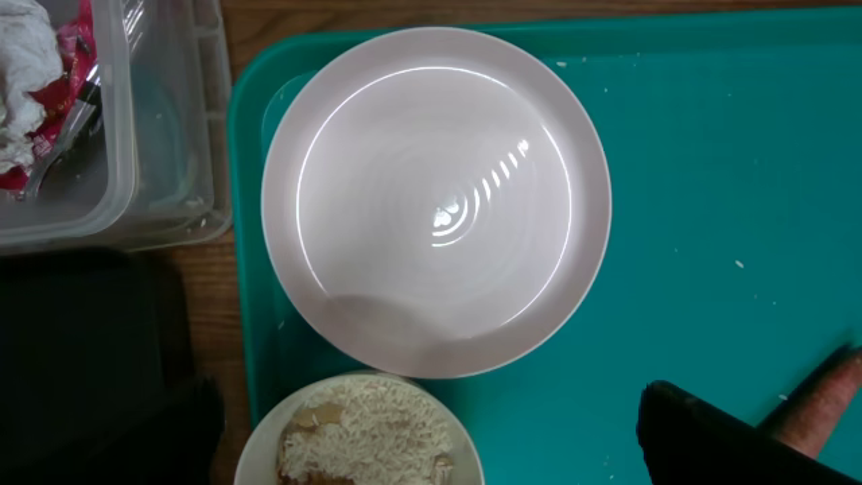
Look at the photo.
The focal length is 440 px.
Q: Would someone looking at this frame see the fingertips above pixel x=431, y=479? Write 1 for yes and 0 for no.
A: 1.
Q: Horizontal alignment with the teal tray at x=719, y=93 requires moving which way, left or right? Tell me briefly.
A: The answer is right.
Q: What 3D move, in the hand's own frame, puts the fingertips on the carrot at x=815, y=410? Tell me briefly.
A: 0.22m right, 0.12m down and 0.11m forward in the gripper frame.
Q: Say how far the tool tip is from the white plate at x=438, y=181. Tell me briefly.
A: It's 0.17m.
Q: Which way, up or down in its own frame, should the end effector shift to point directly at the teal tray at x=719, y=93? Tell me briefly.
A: Go up.
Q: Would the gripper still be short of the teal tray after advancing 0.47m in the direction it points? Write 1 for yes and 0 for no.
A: 0
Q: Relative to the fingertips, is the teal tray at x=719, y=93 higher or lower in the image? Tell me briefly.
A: In the image, the teal tray at x=719, y=93 appears higher than the fingertips.
